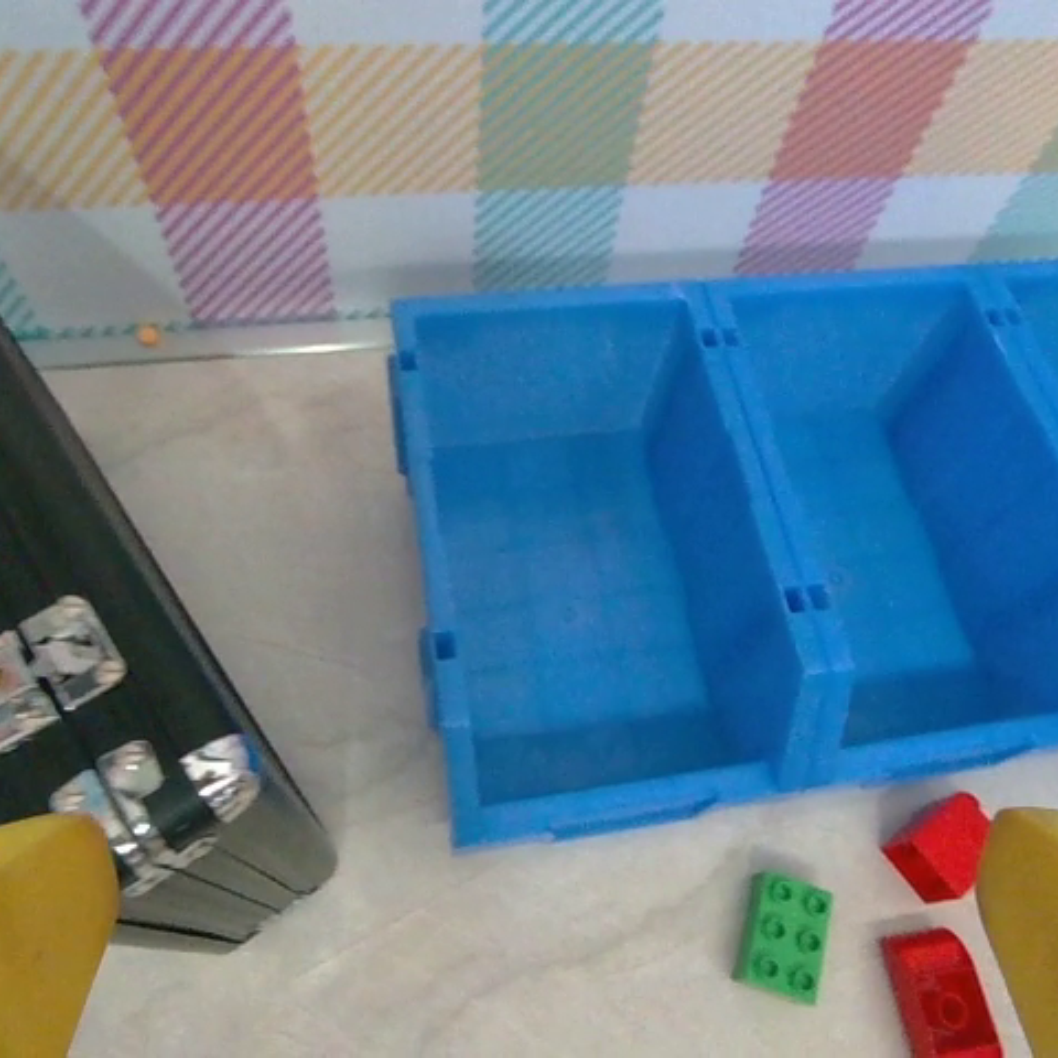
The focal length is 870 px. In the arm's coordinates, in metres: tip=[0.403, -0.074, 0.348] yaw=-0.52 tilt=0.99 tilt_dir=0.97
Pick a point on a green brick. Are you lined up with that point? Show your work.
Green brick: pixel (785, 933)
Going straight down, the gripper lands at: (455, 991)
Error right in the picture ≈ 0.142 m
Error up in the picture ≈ 0.020 m
Picture right, in the arm's axes = (cos(yaw), sin(yaw)) = (cos(-0.52), sin(-0.52)) = (0.868, -0.497)
Picture up, in the arm's axes = (-sin(yaw), cos(yaw)) = (0.497, 0.868)
Move = error right × picture right + error up × picture up = 0.142 × (0.868, -0.497) + 0.020 × (0.497, 0.868) = (0.133, -0.053) m
New position = tip + move = (0.403, -0.074) + (0.133, -0.053) = (0.536, -0.127) m
Distance to move = √(0.133² + (-0.053)²) = 0.143 m
Lined up (within 0.02 m)? 0.143 ≥ 0.02, so no
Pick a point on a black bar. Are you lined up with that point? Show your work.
Black bar: pixel (142, 596)
Going straight down, the gripper lands at: (455, 991)
Error right in the picture ≈ -0.090 m
Error up in the picture ≈ 0.082 m
Picture right, in the arm's axes = (cos(yaw), sin(yaw)) = (cos(-0.52), sin(-0.52)) = (0.868, -0.497)
Picture up, in the arm's axes = (-sin(yaw), cos(yaw)) = (0.497, 0.868)
Move = error right × picture right + error up × picture up = -0.090 × (0.868, -0.497) + 0.082 × (0.497, 0.868) = (-0.037, 0.116) m
New position = tip + move = (0.403, -0.074) + (-0.037, 0.116) = (0.366, 0.042) m
Distance to move = √((-0.037)² + 0.116²) = 0.122 m
Lined up (within 0.02 m)? 0.122 ≥ 0.02, so no
